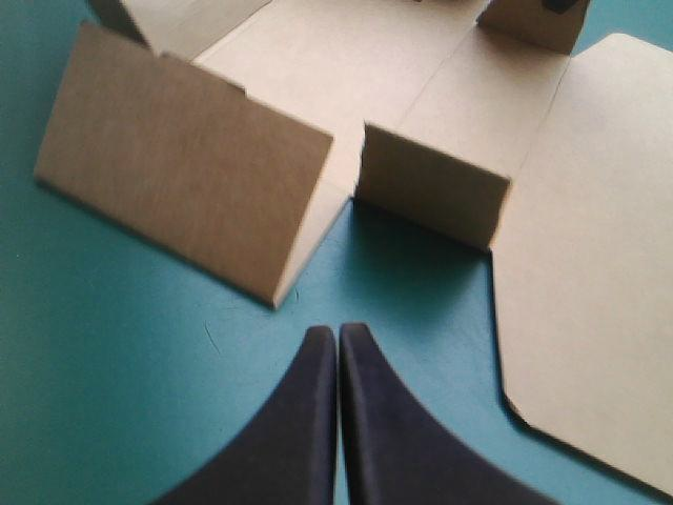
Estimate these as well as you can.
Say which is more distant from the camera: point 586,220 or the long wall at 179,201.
Looks like point 586,220.
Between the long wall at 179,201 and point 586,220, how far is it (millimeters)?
approx 280 millimeters
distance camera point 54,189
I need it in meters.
Roughly 0.339 meters from the viewpoint.
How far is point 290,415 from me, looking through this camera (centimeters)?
Approximately 8.0 centimeters.
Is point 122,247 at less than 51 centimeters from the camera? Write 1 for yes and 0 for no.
1
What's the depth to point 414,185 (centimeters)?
Somewhere near 32.4 centimeters.
